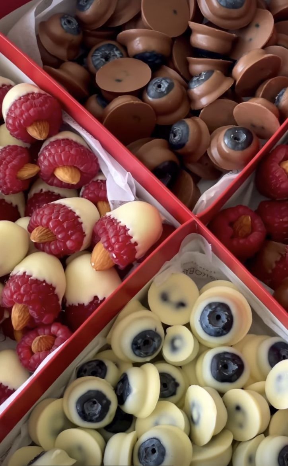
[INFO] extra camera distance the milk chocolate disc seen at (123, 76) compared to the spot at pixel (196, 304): 5.1 cm
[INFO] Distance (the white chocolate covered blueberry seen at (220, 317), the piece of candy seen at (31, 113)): 11.0 cm
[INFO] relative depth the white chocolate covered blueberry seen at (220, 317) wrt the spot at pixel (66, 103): -4.2 cm
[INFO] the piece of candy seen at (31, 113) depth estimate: 28.1 cm
